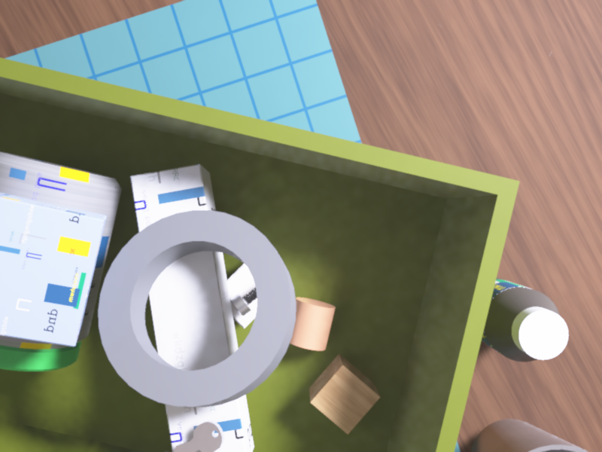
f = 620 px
What depth would a depth sensor at the camera report for the bolt at (244, 301)? Measure in metres. Round it.
=> Approx. 0.42 m.
Checking: how far is the cylinder at (312, 324) from my camera right now? Measure in metres. Round it.
=> Approx. 0.44 m.
Measure the cylinder at (312, 324) to the key at (203, 438), straight line. Measure in metres. Round it.
=> Approx. 0.11 m.
Please tell me the depth of the key at (203, 438) as seen from the camera. Measure in metres. Round it.
=> Approx. 0.38 m.
What's nearer the camera in this picture, the spot at (131, 221) or the spot at (16, 328)?
=> The spot at (16, 328).
How far off is the spot at (269, 315) from whoever took this picture? Measure in metres. Round it.
=> Approx. 0.35 m.
What depth would a depth sensor at the camera report for the spot at (424, 136)? Measure in metres. Round it.
=> Approx. 0.47 m.
